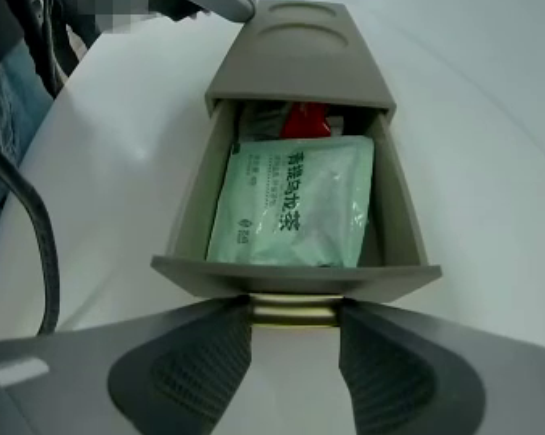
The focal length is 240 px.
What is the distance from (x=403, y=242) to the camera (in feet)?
0.378

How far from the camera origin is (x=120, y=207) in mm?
177

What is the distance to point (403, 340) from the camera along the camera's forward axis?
0.226 feet

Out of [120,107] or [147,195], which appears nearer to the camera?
[147,195]

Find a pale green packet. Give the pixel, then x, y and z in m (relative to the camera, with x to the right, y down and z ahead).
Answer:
(292,200), at (0.011, -0.010, 0.138)

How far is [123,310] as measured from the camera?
142 millimetres

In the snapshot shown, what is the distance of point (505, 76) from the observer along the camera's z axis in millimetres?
209

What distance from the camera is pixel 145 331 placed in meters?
0.074

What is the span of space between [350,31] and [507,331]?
287 mm

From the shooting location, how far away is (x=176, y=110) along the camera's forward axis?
23.1 cm

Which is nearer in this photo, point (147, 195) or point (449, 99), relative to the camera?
point (147, 195)

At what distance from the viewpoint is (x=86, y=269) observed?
0.505 ft

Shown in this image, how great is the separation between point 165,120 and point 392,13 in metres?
0.505

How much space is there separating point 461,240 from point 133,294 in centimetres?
23.1

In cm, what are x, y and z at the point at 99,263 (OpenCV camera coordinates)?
(-12.1, 3.5, 15.6)

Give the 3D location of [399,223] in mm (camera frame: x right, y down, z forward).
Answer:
(67, 4, 119)

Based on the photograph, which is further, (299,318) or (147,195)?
(147,195)

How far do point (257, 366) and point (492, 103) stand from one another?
416 mm
